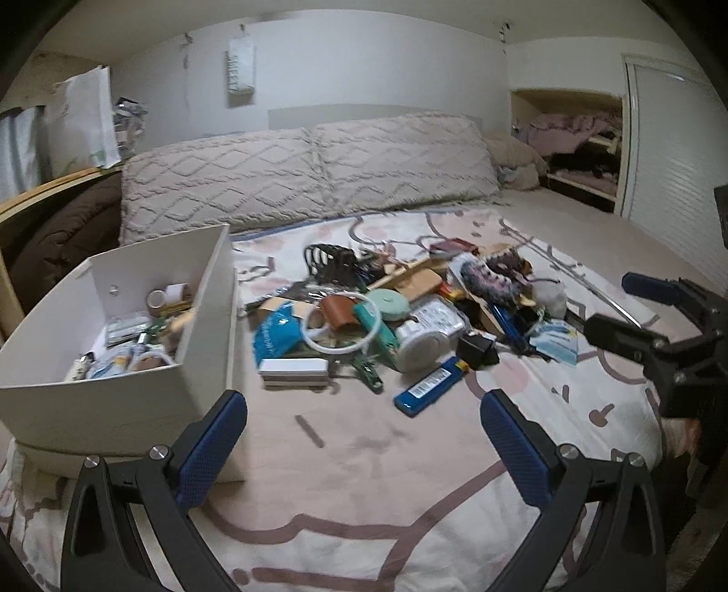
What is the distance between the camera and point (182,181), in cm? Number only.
61
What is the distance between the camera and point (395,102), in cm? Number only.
107
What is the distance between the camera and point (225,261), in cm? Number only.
29
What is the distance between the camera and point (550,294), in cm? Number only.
30
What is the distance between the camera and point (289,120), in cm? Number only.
102
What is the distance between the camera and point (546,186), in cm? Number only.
117
